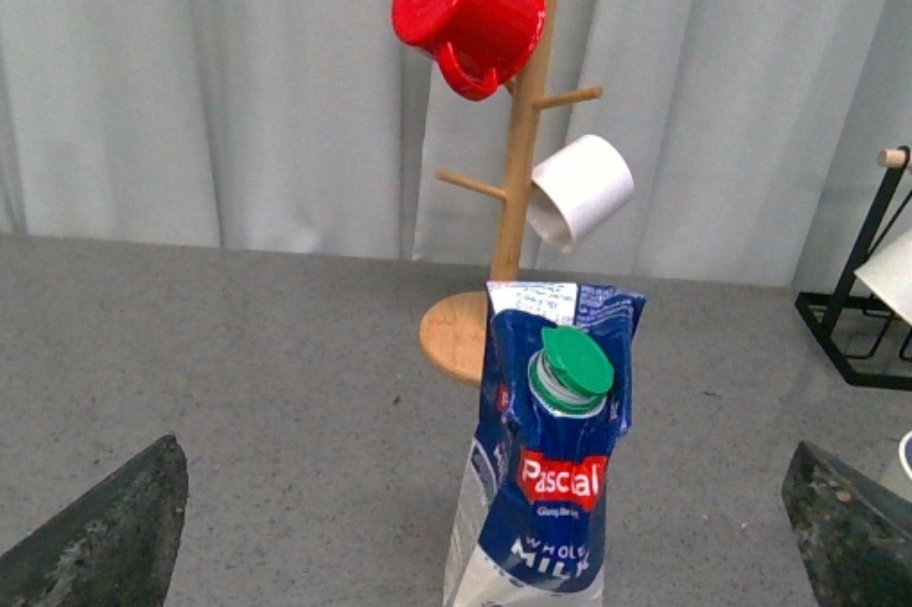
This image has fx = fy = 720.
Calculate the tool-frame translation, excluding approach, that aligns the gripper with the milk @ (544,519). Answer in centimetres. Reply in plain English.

Aligning the claw with the milk @ (544,519) in the end effector's frame takes 3.9 cm right and 12.8 cm down.

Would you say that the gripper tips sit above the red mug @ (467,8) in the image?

No.

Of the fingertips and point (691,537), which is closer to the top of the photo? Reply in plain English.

The fingertips are closer to the top edge than point (691,537).

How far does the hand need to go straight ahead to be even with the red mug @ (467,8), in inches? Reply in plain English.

Counting only the direction the gripper points, the red mug @ (467,8) is ahead of the jaw tips by 14.5 in.

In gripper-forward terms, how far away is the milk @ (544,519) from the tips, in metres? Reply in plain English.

Along the gripper's pointing direction, the milk @ (544,519) lies ahead of the fingertips by 0.118 m.

